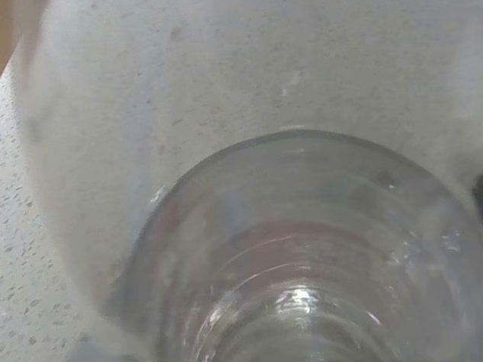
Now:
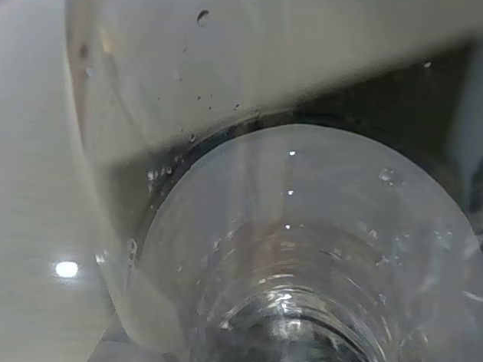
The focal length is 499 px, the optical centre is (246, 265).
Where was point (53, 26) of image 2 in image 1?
out of view
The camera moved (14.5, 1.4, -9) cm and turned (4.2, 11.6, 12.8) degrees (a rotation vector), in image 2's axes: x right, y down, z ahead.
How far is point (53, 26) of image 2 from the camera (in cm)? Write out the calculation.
In image 1: out of view, so can't triangulate
Depth by eye: about 51.1 cm
